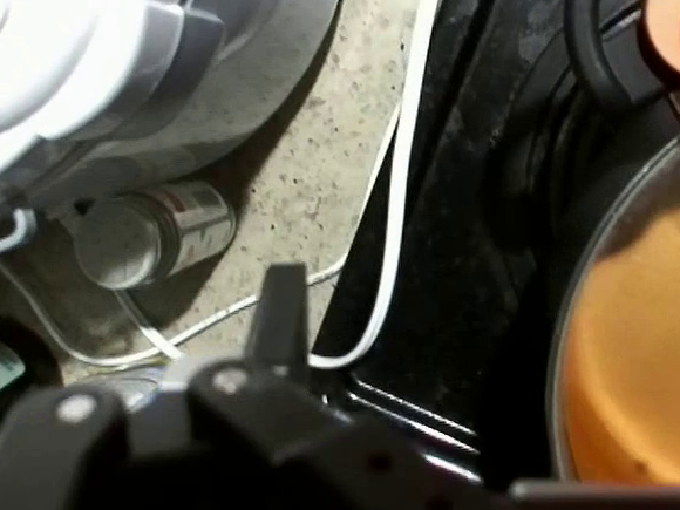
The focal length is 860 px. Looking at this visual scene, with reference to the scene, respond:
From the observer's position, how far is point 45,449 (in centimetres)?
10.3

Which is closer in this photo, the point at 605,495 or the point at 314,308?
the point at 605,495

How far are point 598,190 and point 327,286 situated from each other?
218 mm

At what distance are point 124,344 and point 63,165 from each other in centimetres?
24.7

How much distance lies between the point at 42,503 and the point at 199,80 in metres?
0.218

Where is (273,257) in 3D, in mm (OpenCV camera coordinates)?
(-37, 1, 486)

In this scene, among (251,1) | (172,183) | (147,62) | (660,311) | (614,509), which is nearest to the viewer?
(614,509)

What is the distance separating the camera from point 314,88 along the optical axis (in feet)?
1.526

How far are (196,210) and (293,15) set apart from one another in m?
0.118

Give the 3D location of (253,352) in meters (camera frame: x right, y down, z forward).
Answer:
(-0.013, 0.014, 0.128)

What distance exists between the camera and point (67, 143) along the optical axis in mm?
259

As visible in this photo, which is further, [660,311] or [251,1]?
[660,311]

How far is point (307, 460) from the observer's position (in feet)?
0.308

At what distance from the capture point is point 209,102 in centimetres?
34.8

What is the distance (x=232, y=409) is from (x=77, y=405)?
0.019m

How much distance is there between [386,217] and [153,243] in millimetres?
106

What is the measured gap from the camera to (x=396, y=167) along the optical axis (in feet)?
1.212

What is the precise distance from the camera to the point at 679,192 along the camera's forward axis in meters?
0.371

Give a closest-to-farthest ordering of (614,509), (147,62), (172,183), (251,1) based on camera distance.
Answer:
(614,509)
(147,62)
(251,1)
(172,183)

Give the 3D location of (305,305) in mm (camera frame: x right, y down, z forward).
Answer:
(-6, 8, 146)

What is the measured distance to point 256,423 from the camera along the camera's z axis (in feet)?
0.352

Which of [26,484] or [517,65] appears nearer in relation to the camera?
[26,484]

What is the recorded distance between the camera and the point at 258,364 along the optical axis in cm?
12.3
